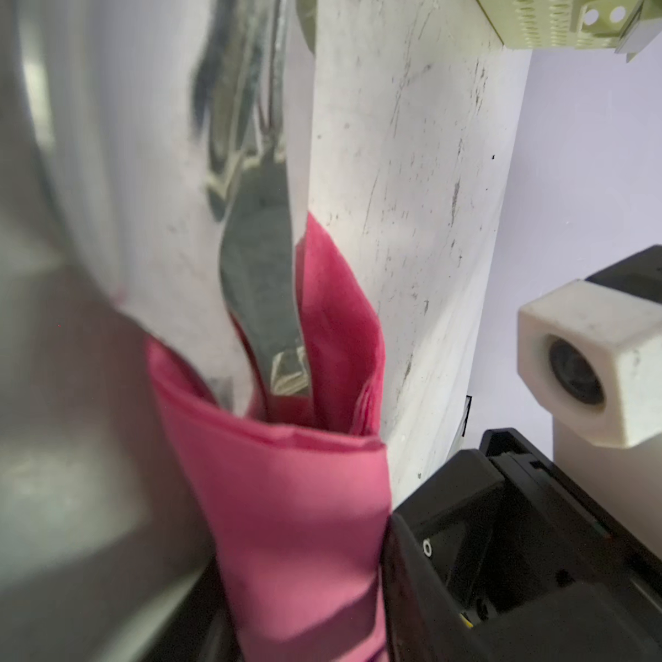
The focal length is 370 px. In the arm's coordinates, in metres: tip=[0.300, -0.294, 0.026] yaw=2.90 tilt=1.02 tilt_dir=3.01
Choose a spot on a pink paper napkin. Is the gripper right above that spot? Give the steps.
Pink paper napkin: pixel (302, 591)
Where the gripper would land: (317, 541)
Error right in the image ≈ -0.018 m
Error up in the image ≈ 0.009 m (measured in the arm's xy plane; from this camera angle, the point appears below the landing spot)
Image right, in the arm's axes = (cos(yaw), sin(yaw)) = (cos(2.90), sin(2.90)) = (-0.971, 0.239)
Image up, in the arm's axes = (-sin(yaw), cos(yaw)) = (-0.239, -0.971)
Move = error right × image right + error up × image up = -0.018 × (-0.971, 0.239) + 0.009 × (-0.239, -0.971) = (0.015, -0.013) m
Target = tip + move = (0.300, -0.294) + (0.015, -0.013) = (0.315, -0.307) m
Distance to move = √(0.015² + (-0.013)²) = 0.01985 m
Lined up (within 0.02 m)? 0.01985 < 0.02, so yes
